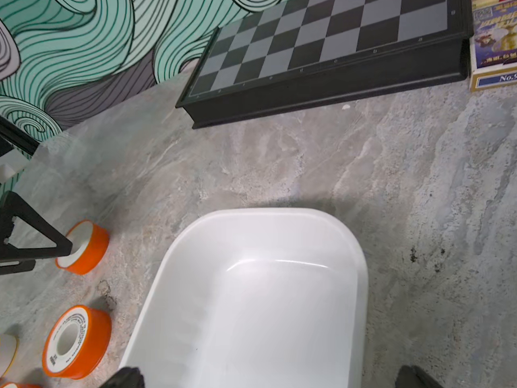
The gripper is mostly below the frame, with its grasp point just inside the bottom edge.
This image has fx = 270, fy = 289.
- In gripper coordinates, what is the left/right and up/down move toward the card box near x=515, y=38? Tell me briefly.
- It's 0.217 m to the right and 0.119 m up.
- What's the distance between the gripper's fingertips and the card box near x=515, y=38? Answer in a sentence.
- The separation between the fingertips and the card box near x=515, y=38 measures 0.331 m.
